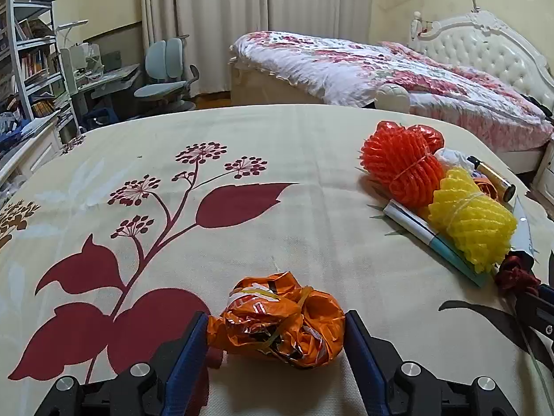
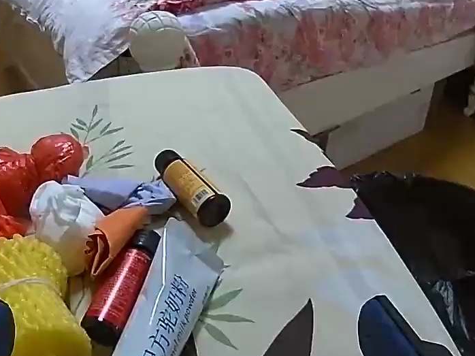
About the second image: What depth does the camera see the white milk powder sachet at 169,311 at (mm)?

roughly 190 mm

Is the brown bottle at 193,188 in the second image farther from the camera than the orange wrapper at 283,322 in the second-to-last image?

yes

